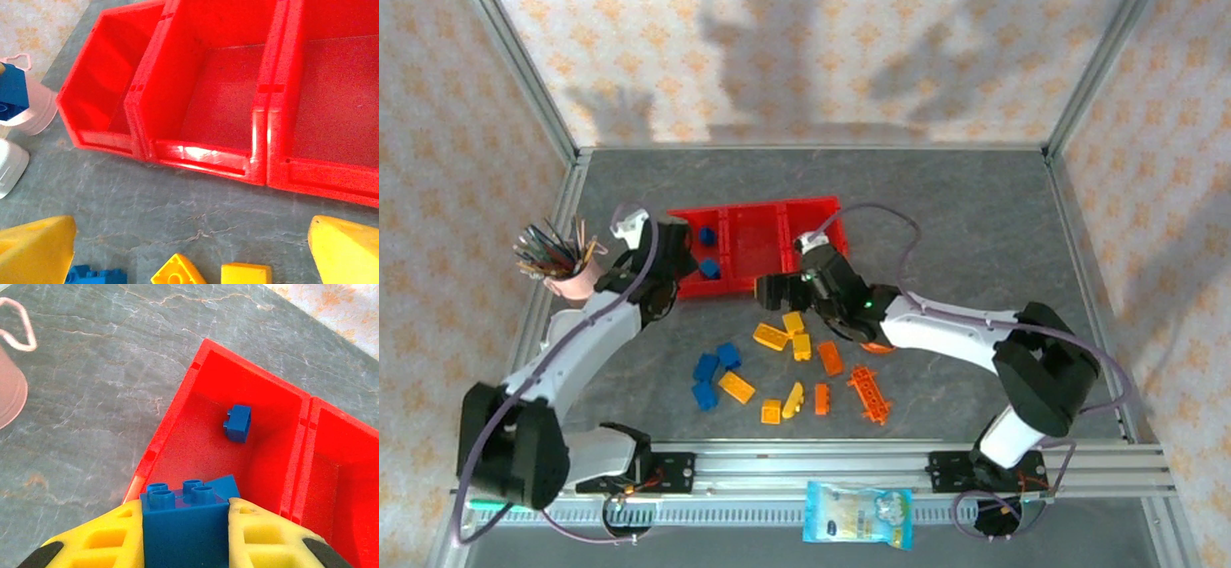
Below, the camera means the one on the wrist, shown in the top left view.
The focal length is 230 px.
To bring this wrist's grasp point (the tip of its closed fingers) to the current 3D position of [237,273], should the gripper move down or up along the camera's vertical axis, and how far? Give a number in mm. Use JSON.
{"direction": "down", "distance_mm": 61}

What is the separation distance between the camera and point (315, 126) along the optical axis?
21.0 cm

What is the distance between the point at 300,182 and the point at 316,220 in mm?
84

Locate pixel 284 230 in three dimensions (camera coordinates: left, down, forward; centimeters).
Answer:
(-7.7, 7.5, 19.1)

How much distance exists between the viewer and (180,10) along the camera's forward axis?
24.3 cm

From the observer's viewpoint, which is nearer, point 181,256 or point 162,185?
point 181,256

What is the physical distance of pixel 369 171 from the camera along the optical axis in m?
0.14

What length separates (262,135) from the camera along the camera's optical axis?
6.40 inches

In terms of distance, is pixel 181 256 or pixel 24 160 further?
pixel 24 160

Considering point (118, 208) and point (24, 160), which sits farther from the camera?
point (24, 160)

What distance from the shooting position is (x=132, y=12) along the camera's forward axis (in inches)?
11.14

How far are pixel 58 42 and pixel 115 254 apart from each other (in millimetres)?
532

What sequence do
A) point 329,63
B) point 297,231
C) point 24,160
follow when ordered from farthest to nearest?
point 24,160
point 329,63
point 297,231

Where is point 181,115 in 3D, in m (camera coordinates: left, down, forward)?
(0.011, -0.028, 0.268)

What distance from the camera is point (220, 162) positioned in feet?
0.65

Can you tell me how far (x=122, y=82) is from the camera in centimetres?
34.2

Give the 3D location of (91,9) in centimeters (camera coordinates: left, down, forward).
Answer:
(22.5, -29.1, 51.1)

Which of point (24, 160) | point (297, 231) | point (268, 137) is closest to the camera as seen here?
point (268, 137)

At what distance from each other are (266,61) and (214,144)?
0.10 m

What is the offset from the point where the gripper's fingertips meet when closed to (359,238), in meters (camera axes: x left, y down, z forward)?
(-0.051, -0.005, -0.023)

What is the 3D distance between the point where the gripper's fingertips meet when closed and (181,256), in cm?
12.8

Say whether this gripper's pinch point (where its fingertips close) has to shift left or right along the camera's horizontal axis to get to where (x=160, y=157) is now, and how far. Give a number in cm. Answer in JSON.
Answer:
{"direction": "left", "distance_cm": 3.1}

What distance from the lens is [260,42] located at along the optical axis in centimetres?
26.8

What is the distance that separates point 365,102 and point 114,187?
277 millimetres

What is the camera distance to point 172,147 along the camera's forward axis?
0.704 feet

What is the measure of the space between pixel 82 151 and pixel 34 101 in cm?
12.9

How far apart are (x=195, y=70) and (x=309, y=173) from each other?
18.2cm
